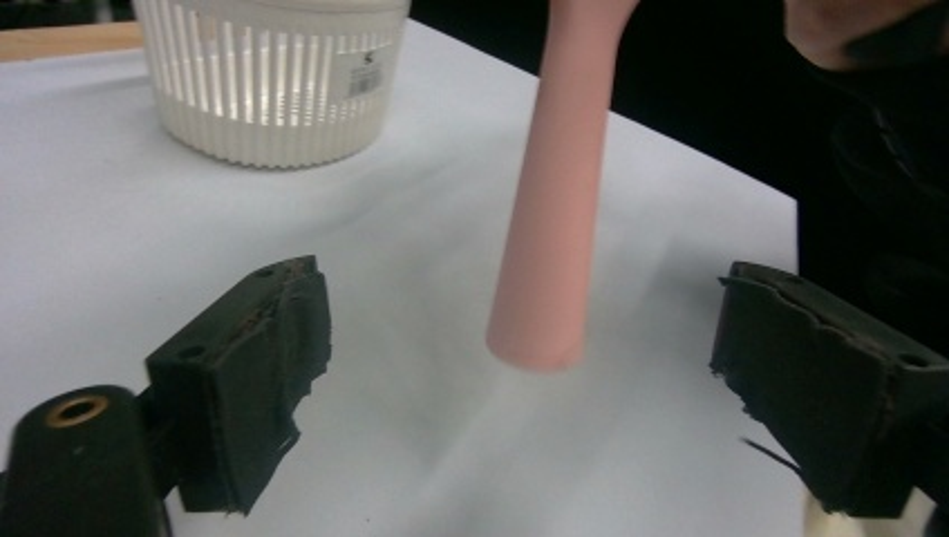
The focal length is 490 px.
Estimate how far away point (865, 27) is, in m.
0.16
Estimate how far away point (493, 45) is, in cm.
64.7
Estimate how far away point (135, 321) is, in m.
0.19
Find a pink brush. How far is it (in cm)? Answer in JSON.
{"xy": [538, 316], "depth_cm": 14.7}
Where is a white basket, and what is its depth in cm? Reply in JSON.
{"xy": [271, 70], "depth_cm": 24.4}
